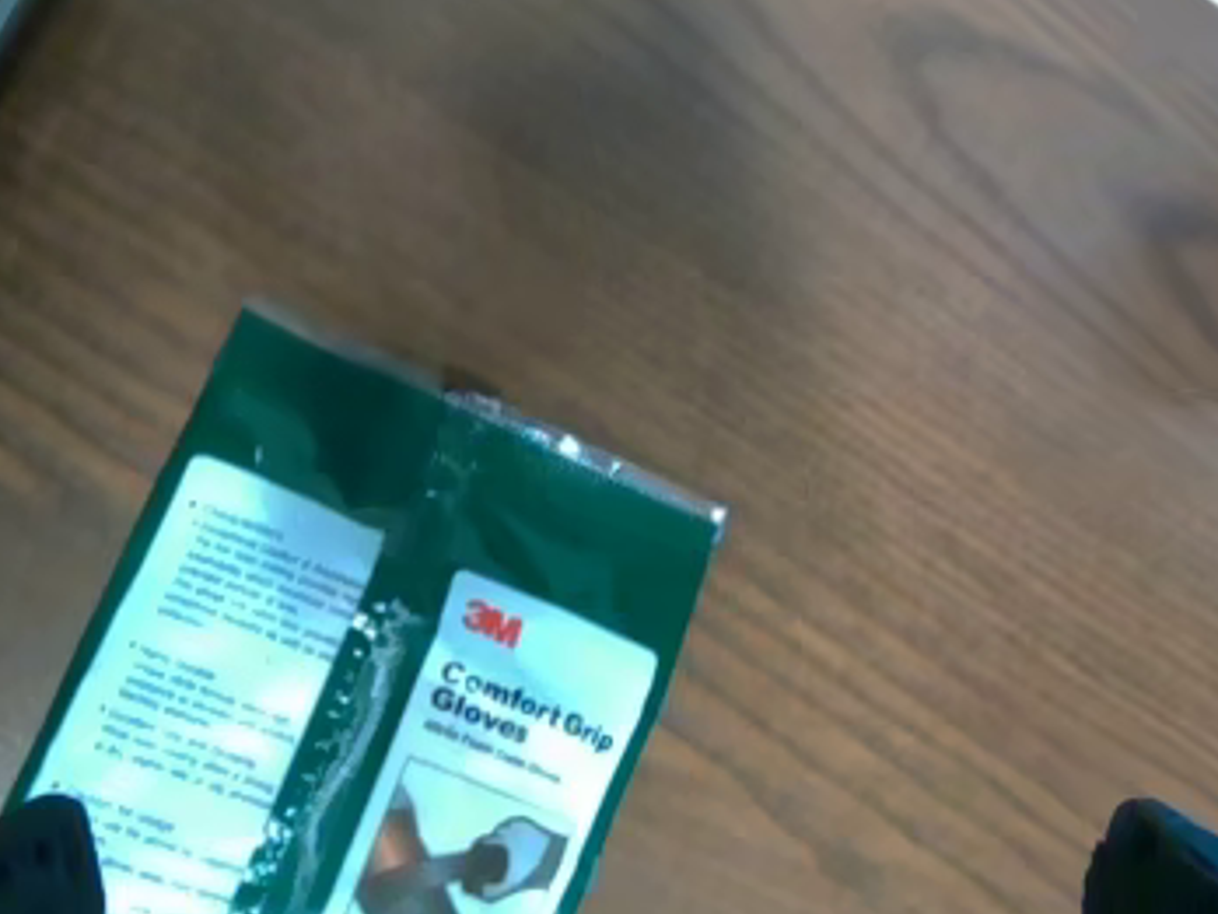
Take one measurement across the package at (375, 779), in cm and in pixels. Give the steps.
Actual size: about 13.3 cm
Endpoints: (76, 659), (589, 865)
Size in the image = sqrt((589 - 76)^2 + (865 - 659)^2) = 553 px
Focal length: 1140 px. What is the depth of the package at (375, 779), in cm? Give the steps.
Distance from the camera = focal length * actual size / size in the image = 1140 * 13.3 / 553 = 27.4 cm
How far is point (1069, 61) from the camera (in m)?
0.397
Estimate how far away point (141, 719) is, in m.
0.254
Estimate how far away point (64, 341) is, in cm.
27.4
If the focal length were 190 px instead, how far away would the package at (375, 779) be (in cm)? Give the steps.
Distance from the camera = focal length * actual size / size in the image = 190 * 13.3 / 553 = 4.6 cm
